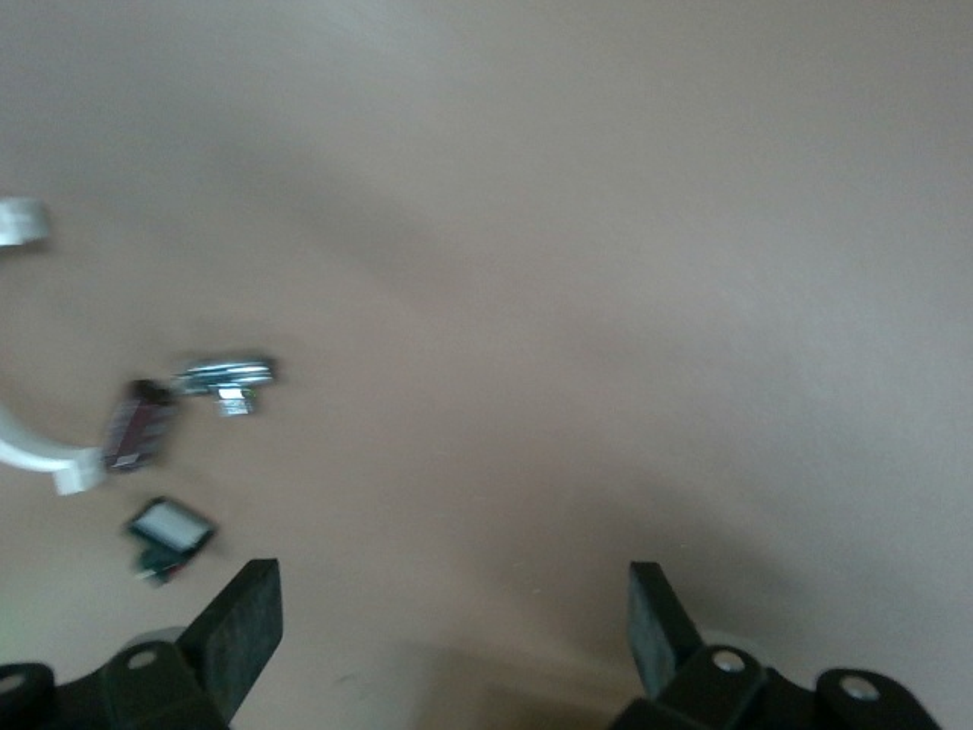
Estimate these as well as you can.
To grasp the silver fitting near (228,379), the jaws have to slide left.
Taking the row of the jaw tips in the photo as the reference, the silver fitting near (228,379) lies above it.
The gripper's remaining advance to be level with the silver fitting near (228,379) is 0.219m.
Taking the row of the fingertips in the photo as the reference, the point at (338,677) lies below it.
